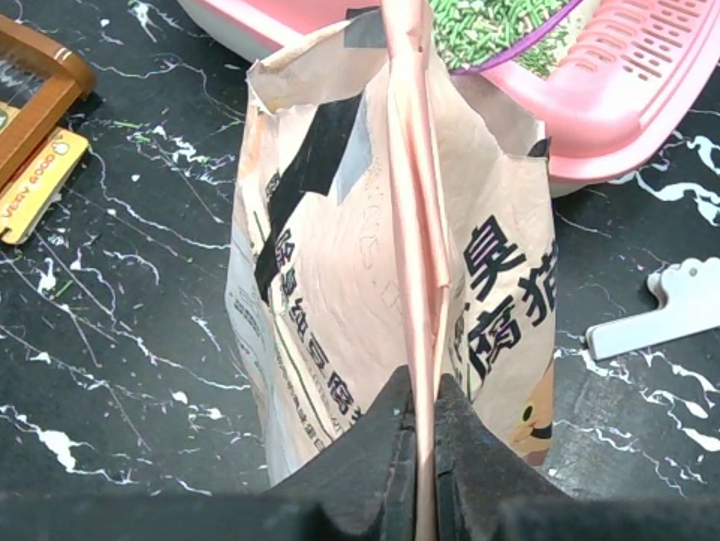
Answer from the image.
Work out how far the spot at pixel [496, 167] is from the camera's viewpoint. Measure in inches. 7.9
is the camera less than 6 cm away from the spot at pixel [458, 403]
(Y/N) N.
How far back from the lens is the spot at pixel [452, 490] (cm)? 7.9
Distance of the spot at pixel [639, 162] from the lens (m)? 0.341
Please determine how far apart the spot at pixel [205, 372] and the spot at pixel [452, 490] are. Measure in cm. 32.4
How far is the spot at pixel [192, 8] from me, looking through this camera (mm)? 401
